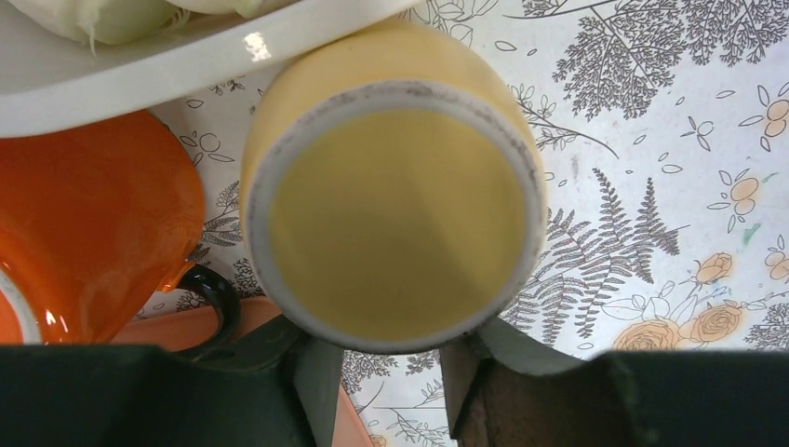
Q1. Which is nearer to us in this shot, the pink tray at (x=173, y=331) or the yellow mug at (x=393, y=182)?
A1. The yellow mug is nearer.

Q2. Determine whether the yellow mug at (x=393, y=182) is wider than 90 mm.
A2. no

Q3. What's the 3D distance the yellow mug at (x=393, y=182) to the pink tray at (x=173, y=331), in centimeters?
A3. I get 17 cm.

